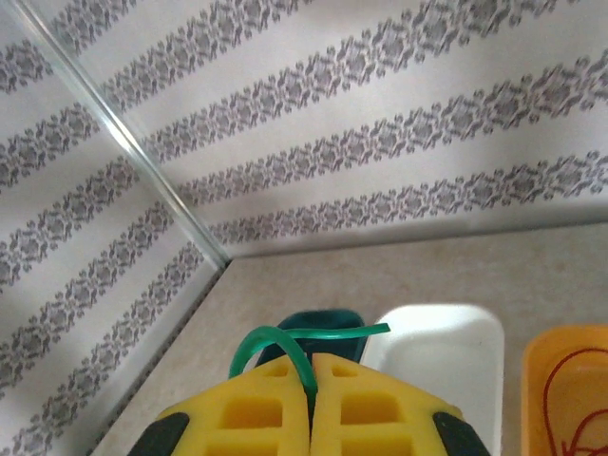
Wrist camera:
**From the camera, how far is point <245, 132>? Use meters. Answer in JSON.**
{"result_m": 0.732}

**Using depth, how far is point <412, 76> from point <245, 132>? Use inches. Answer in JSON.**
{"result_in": 13.2}

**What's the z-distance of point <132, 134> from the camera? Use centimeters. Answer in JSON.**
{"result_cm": 86.2}

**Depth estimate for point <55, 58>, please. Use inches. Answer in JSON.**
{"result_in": 29.8}

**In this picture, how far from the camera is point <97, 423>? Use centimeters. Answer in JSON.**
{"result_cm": 75.6}

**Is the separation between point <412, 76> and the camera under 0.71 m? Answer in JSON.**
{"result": true}

